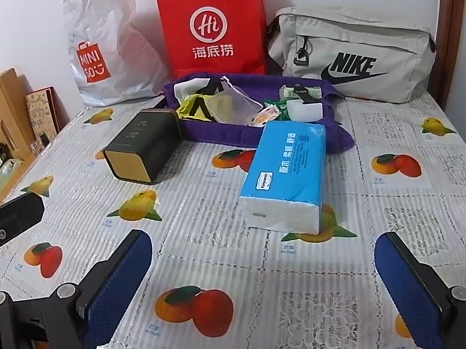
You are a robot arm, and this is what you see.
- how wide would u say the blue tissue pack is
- 8.6 cm
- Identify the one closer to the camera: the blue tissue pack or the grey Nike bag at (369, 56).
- the blue tissue pack
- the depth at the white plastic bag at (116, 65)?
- 53.6 cm
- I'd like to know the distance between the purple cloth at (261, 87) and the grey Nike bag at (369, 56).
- 24.4 cm
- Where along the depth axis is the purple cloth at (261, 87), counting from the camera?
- 60.4 cm
